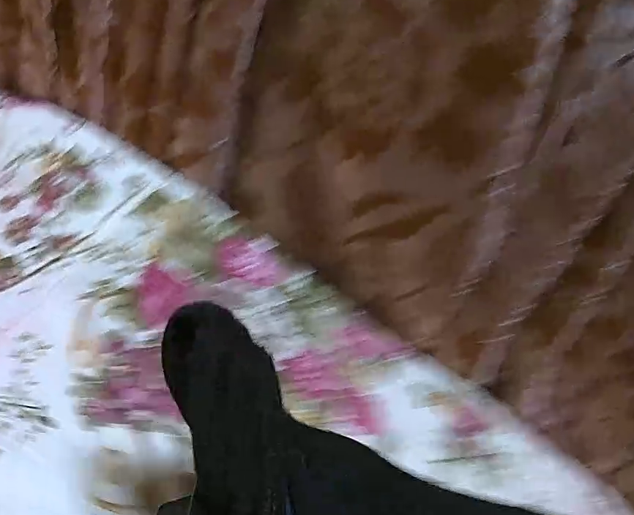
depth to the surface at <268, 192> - 363 mm.
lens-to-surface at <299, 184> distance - 354 mm.
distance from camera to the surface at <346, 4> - 273 mm.
